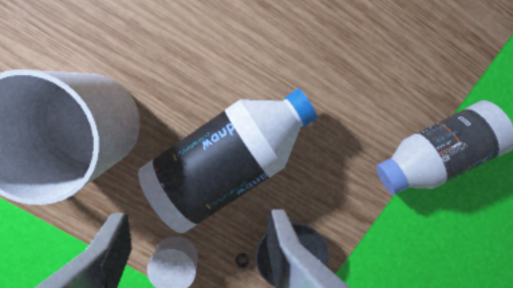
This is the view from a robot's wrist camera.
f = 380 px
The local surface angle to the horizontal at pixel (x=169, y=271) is 0°.
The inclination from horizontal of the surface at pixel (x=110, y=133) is 90°.
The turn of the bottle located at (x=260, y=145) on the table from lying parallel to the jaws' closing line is 33°.
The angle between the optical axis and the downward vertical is 10°.
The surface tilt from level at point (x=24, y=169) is 90°.
